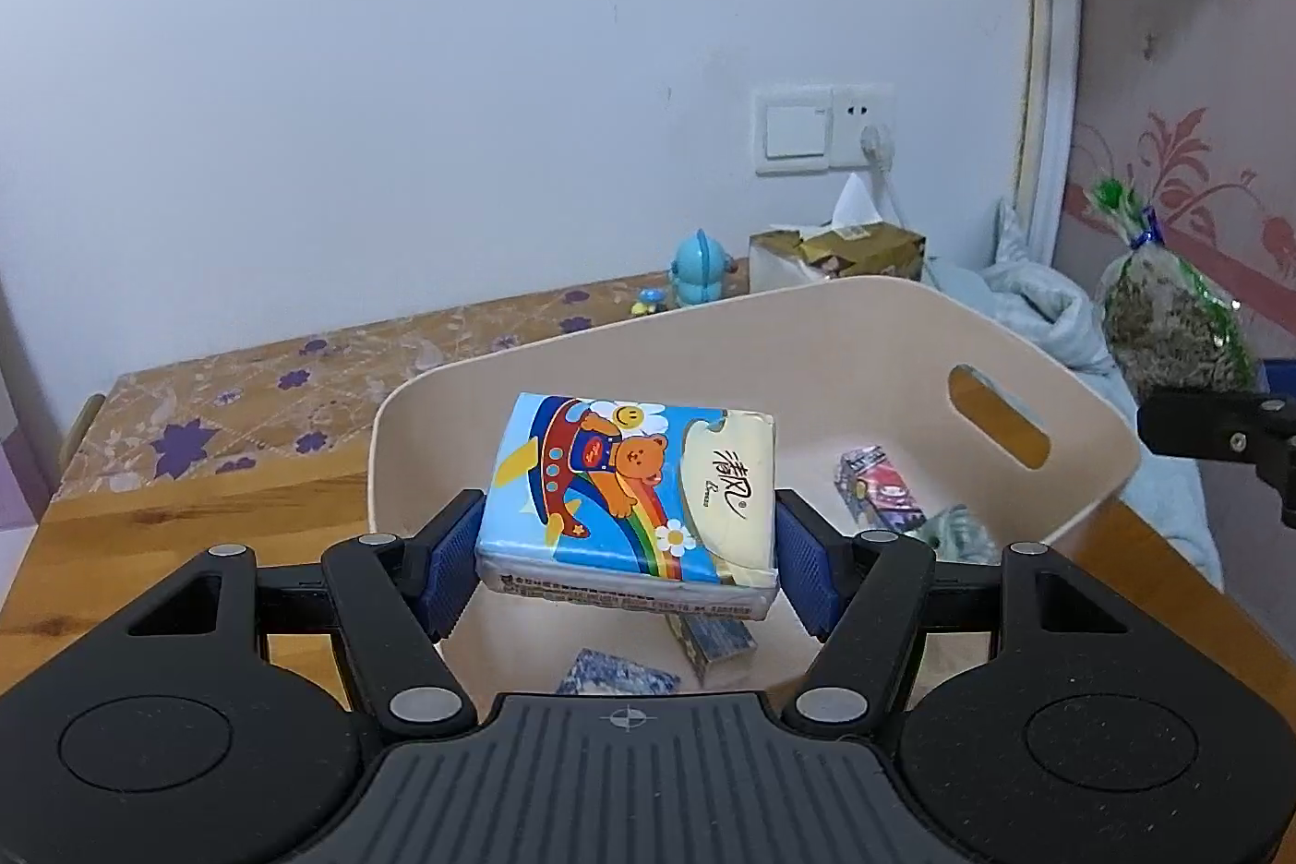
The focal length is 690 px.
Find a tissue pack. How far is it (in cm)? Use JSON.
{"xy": [613, 503], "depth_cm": 13.7}
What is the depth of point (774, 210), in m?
0.704
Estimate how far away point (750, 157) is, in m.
0.669
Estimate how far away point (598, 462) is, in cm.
14.5
